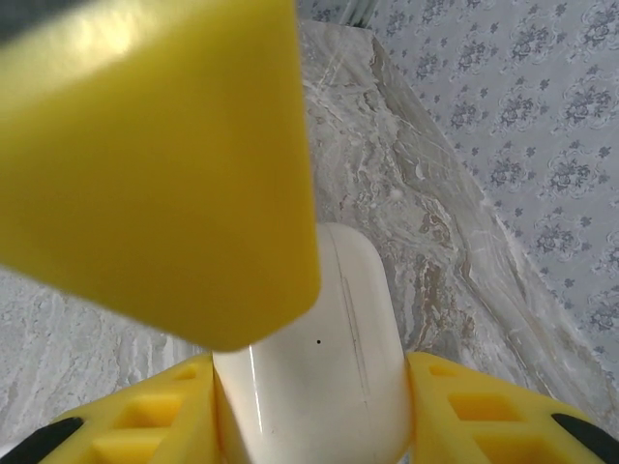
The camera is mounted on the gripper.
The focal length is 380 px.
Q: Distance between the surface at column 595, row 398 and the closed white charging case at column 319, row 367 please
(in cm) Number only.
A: 50.7
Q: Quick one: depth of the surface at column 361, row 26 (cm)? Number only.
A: 73.9
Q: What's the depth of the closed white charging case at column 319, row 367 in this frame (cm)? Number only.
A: 7.9
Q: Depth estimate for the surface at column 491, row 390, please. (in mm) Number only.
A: 72
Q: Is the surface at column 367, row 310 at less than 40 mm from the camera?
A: No
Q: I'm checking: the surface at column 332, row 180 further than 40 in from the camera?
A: No
